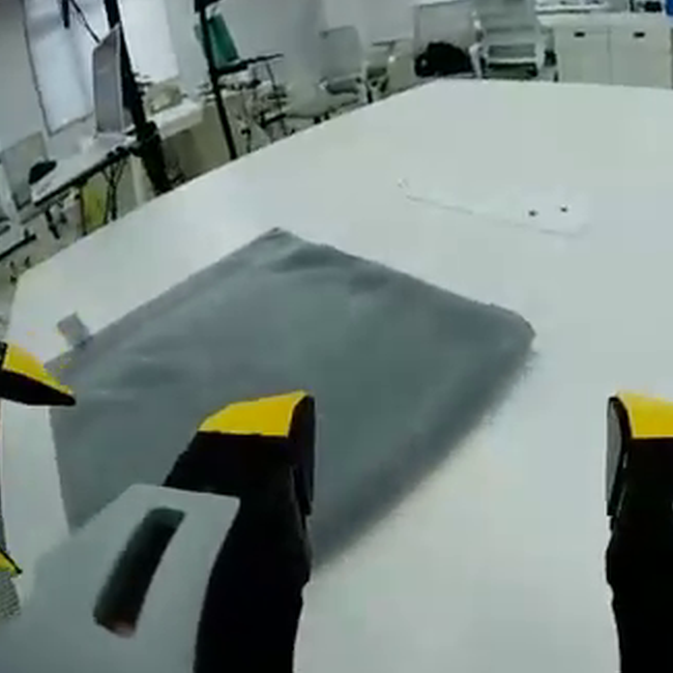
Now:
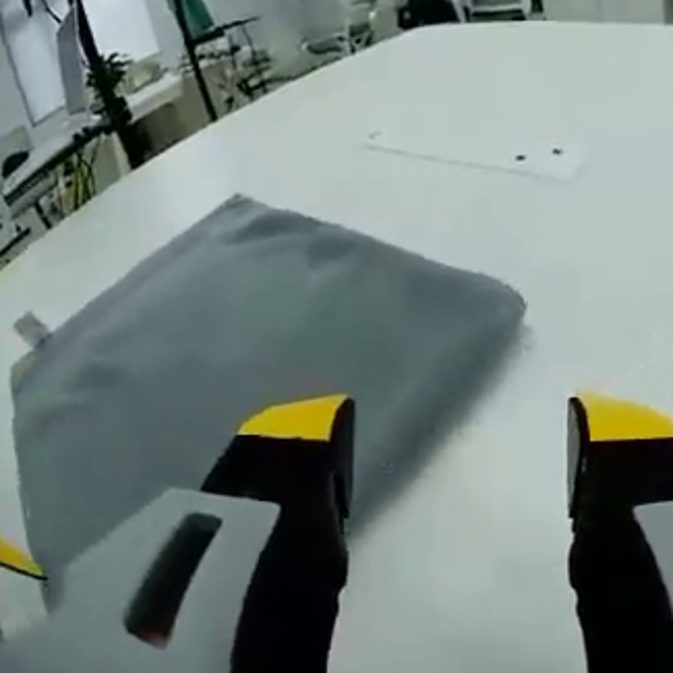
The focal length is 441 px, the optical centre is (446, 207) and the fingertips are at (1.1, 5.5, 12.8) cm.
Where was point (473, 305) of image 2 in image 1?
[490, 332]
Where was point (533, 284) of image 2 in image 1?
[540, 318]
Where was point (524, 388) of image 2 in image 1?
[532, 404]
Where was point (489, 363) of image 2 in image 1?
[501, 382]
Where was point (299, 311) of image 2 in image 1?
[341, 332]
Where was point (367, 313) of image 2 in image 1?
[402, 336]
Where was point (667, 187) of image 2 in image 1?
[658, 242]
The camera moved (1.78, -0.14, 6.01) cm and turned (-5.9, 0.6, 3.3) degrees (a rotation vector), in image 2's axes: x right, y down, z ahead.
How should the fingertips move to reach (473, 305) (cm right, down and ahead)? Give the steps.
In image 1: (490, 332)
Lens distortion: too large to triangulate
Depth ≈ 25.0 cm
Right of the camera = (x − centre x) × depth / focal length = (473 − 446) × 25.0 / 441 = 1.5 cm
Down from the camera = (y − centre y) × depth / focal length = (305 − 207) × 25.0 / 441 = 5.6 cm
Offset = (right, down, depth) − fingertips = (1.5, 5.6, 25.0) − (1.1, 5.5, 12.8) = (0.4, 0.1, 12.2) cm
Is that point where the fingertips would close? no
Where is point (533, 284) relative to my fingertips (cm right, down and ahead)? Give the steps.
In image 1: (540, 318)
Lens distortion: too large to triangulate
Depth ≈ 25.4 cm
Right of the camera ≈ 5.1 cm
Down from the camera ≈ 4.6 cm
Offset = (right, down, depth) − fingertips = (5.1, 4.6, 25.4) − (1.1, 5.5, 12.8) = (4.0, -0.9, 12.6) cm
Is that point where the fingertips would close? no
